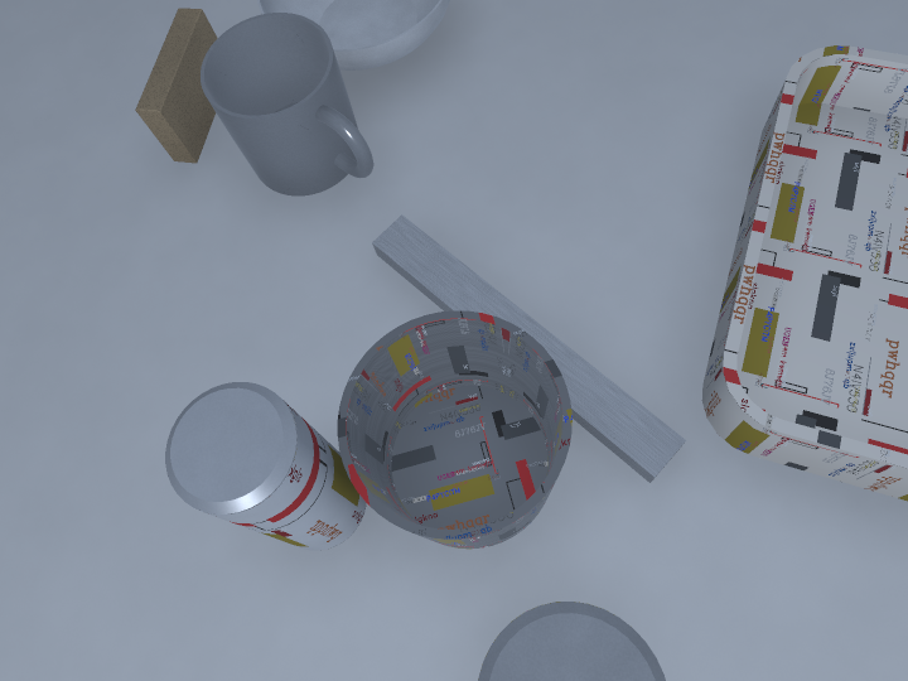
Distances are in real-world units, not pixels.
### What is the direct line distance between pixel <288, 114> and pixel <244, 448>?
21.7 centimeters

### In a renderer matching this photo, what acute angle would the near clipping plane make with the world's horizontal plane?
23°

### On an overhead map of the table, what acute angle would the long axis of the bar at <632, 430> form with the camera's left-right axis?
44°

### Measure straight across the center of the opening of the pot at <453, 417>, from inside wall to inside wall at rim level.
9.7 centimeters

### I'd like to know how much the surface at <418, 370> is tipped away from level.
86°

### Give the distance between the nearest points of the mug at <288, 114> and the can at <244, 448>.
16.9 centimeters

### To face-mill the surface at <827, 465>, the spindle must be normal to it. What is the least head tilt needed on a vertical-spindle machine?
90°

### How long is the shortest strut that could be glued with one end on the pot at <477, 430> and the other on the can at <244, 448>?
0.6 centimeters

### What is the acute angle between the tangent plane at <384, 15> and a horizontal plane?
0°

